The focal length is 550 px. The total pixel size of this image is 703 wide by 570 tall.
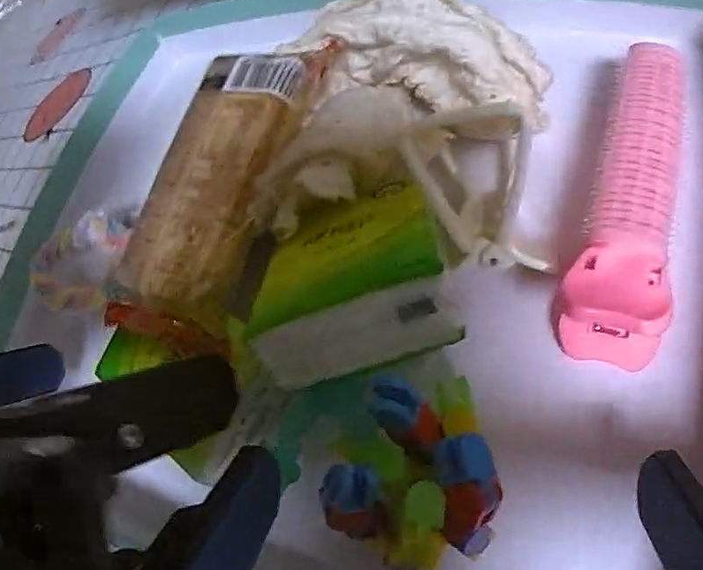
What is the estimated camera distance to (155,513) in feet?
0.569

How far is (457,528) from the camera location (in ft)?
0.374

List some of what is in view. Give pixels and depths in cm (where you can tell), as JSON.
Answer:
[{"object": "pink ribbed toy", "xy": [630, 176], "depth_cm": 13.0}, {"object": "clear cracker pack", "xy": [214, 195]}, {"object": "colourful plastic toy", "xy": [417, 487], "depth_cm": 11.6}]

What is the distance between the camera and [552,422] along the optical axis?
0.137m

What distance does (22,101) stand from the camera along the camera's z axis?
396 mm

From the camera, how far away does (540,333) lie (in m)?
0.148

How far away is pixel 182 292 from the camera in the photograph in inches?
5.96

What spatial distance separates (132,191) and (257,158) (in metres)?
0.125

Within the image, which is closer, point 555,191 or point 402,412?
point 402,412

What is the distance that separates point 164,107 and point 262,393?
19.5cm

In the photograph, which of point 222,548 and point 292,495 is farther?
point 292,495

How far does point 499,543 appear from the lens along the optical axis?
0.129m

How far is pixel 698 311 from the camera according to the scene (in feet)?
0.432

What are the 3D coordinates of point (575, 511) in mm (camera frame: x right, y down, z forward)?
(57, 60, 125)

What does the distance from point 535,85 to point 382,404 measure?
0.378ft

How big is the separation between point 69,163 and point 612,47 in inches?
10.33

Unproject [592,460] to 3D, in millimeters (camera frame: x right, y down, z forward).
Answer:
(63, 47, 128)

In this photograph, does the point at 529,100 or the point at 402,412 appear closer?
the point at 402,412
